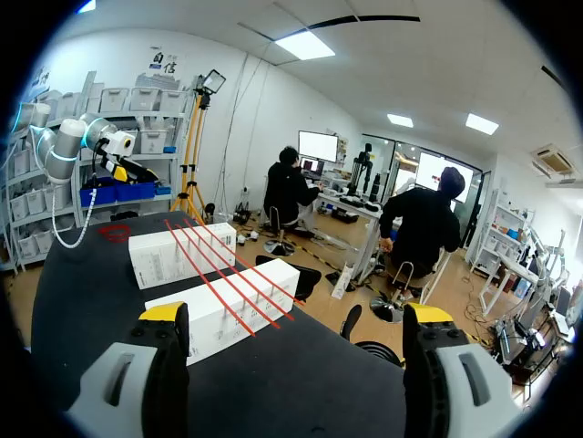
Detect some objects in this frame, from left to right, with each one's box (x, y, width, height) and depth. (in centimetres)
1. white box: [128, 224, 108, 65]; 33.7 cm
2. white box: [140, 130, 28, 24]; 128.2 cm
3. white box: [145, 259, 155, 106]; 23.4 cm
4. white box: [159, 90, 30, 22]; 129.1 cm
5. black chair: [255, 255, 67, 46]; 83.7 cm
6. computer monitor: [299, 130, 39, 32]; 239.2 cm
7. black chair: [340, 305, 61, 62]; 68.1 cm

